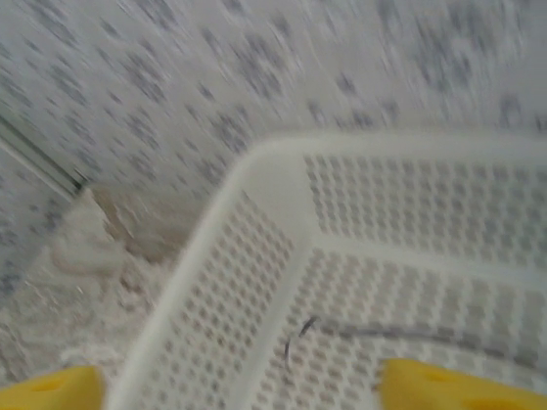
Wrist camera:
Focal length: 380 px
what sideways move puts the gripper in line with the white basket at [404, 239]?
Close to 0.135 m to the right.
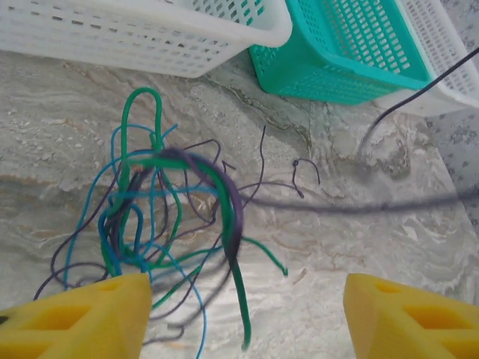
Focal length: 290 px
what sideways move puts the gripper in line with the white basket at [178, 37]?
Close to 0.051 m to the left.
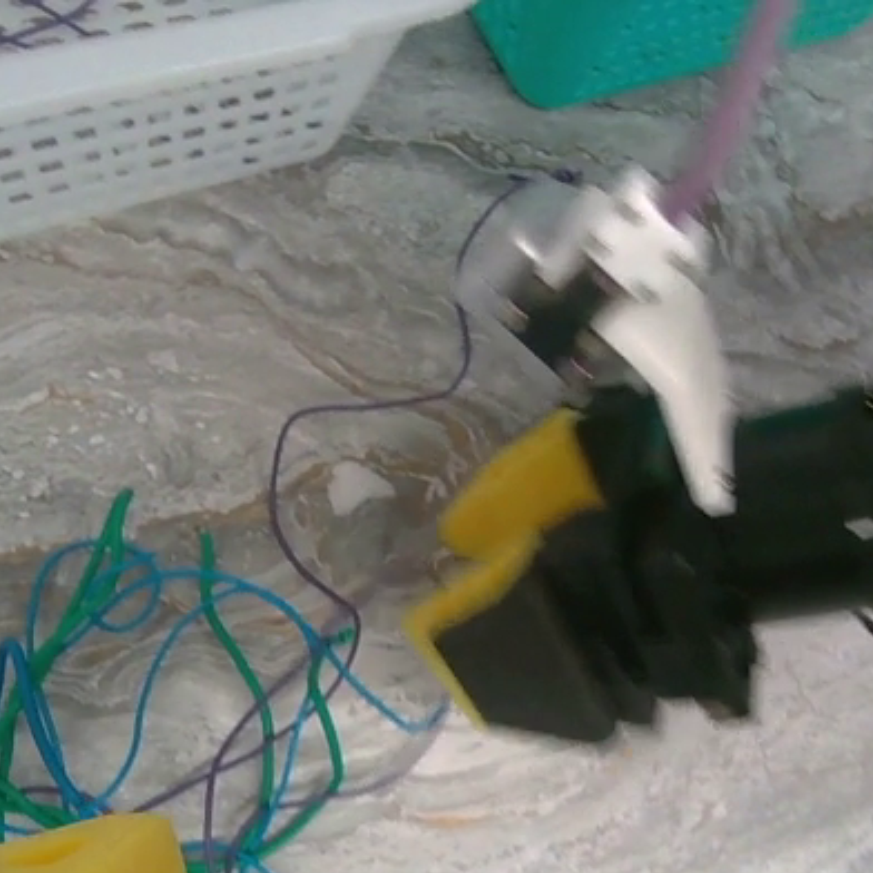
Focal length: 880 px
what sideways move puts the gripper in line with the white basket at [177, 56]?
Close to 0.088 m to the left.
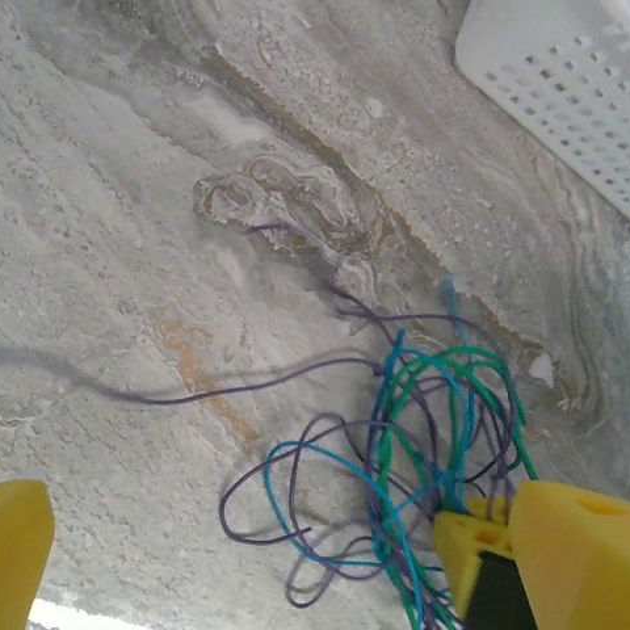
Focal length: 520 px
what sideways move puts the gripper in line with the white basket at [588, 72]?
Close to 0.136 m to the right.
